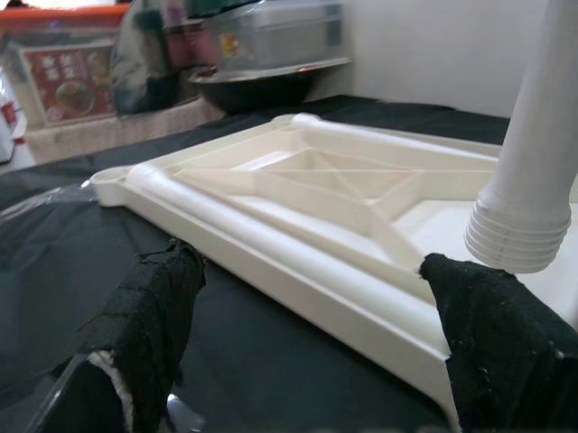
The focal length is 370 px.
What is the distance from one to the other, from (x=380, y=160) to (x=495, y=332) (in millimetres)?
443

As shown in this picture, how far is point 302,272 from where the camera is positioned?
0.259m

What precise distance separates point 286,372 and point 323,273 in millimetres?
70

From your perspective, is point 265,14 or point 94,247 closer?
point 94,247

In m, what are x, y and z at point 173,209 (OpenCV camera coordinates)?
(-0.119, -0.007, 0.369)

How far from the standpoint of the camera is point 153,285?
0.247 feet

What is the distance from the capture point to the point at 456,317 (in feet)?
0.283

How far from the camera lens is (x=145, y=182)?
1.378ft

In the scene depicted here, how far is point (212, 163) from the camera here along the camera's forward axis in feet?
1.662

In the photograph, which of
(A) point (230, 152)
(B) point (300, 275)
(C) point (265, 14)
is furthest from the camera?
(C) point (265, 14)

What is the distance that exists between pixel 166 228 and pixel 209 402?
8.90 inches

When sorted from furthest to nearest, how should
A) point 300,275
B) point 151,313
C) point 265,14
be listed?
1. point 265,14
2. point 300,275
3. point 151,313

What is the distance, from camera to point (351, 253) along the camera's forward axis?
0.880ft

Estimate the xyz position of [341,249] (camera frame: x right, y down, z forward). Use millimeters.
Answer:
(36, 24, 275)

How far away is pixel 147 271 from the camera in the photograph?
80 mm

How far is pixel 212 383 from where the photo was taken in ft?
0.674

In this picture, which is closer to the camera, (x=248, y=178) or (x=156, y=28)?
(x=248, y=178)

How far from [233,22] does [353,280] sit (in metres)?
0.767

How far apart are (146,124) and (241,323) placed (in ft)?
2.969

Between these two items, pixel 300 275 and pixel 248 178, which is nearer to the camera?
pixel 300 275

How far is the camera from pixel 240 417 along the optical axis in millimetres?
187

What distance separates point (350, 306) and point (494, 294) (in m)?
0.152

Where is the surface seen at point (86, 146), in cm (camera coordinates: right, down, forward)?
(-54.3, -18.4, 96.3)
